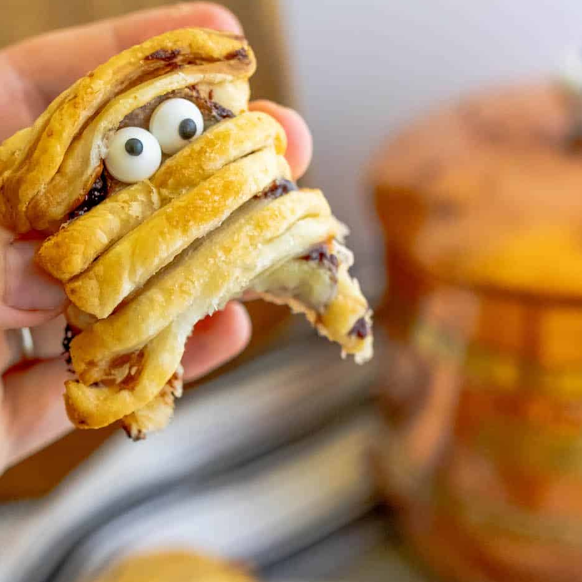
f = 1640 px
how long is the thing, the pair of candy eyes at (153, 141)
approximately 2 cm
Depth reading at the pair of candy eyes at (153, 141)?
approximately 31 cm
